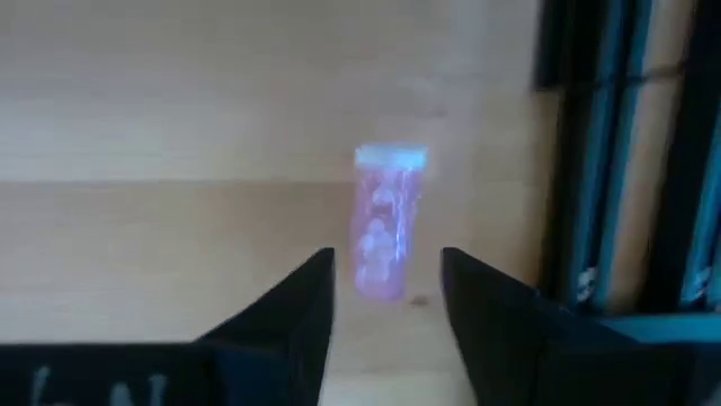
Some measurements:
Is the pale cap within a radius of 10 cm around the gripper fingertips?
Yes.

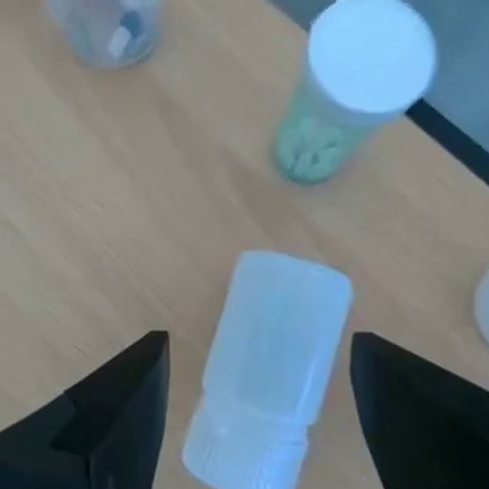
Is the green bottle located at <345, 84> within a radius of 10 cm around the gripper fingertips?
Yes.

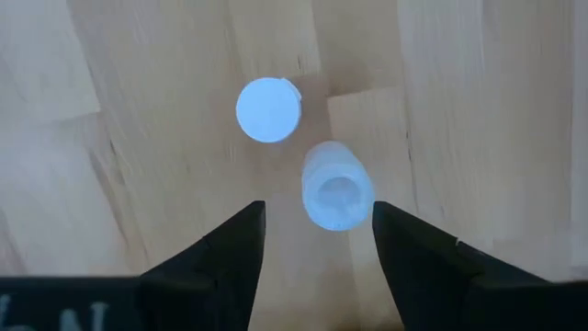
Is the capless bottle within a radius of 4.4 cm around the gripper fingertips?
Yes.

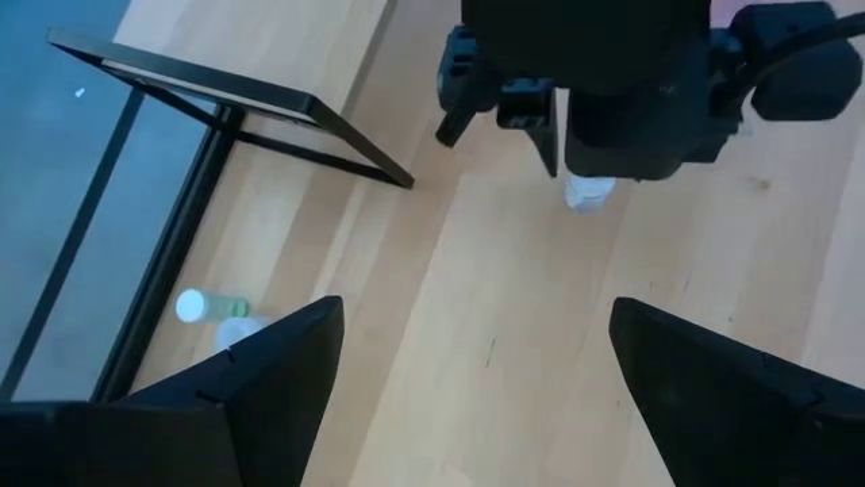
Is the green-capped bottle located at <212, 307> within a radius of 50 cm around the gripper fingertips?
Yes.

